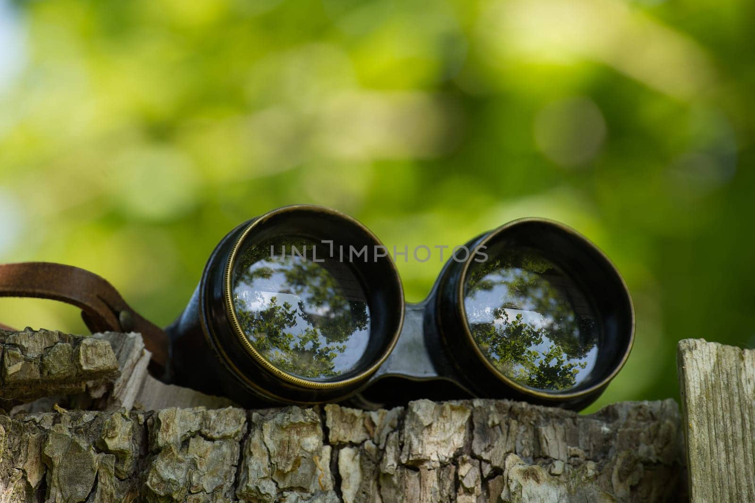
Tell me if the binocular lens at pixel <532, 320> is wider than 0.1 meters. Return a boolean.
false
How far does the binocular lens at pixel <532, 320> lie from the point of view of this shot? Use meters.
0.303 meters
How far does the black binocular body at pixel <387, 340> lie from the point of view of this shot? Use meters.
0.281 meters
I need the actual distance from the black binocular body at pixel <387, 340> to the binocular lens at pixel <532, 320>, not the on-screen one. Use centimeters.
4.9 centimeters
